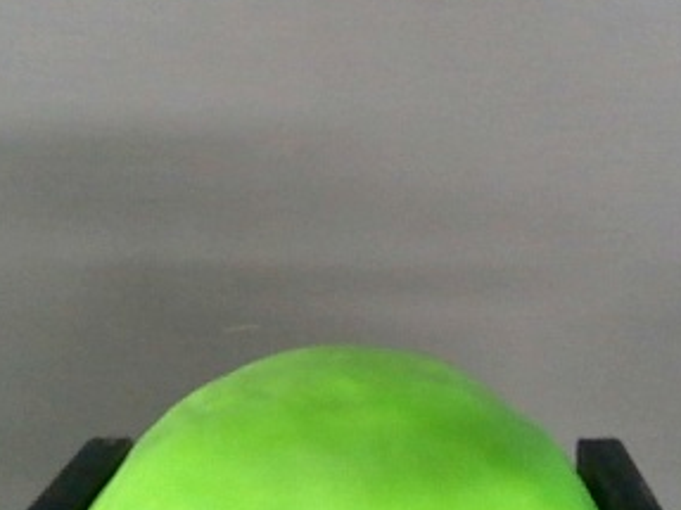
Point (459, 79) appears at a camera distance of 29cm.
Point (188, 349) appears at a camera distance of 33cm.
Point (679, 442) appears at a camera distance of 32cm.
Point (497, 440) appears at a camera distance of 13cm.
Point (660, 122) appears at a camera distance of 29cm.
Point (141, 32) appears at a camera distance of 29cm.
